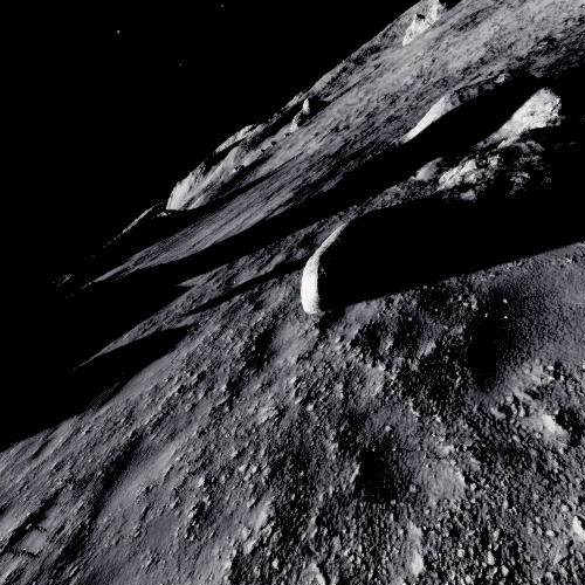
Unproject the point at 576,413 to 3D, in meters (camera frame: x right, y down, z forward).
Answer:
(1.56, 0.66, 2.23)

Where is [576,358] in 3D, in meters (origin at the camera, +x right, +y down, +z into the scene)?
(1.78, 0.40, 2.52)

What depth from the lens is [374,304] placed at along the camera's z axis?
14.5 ft

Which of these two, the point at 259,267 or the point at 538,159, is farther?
the point at 259,267

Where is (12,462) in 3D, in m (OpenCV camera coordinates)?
(-4.61, 2.77, 6.10)

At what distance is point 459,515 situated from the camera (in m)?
2.10

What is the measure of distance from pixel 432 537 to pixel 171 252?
72.8 ft

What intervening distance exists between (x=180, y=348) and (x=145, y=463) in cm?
272

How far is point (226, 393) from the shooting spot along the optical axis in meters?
4.40

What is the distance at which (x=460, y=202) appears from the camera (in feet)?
15.3

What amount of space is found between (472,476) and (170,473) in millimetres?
2697

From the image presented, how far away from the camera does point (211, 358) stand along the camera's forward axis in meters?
5.50

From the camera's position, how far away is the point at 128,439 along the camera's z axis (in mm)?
4721

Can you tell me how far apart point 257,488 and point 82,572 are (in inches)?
66.3

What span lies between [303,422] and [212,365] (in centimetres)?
231

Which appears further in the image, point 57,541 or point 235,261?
point 235,261

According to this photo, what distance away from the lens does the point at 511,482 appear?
210cm

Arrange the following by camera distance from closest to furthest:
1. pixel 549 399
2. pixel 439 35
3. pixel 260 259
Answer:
pixel 549 399 < pixel 260 259 < pixel 439 35

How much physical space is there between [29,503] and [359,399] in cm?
439

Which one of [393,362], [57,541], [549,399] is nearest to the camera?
[549,399]

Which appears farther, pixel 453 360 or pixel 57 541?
pixel 57 541

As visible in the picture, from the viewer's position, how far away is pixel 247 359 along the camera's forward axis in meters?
4.87

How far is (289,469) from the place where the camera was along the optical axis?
2.94 metres
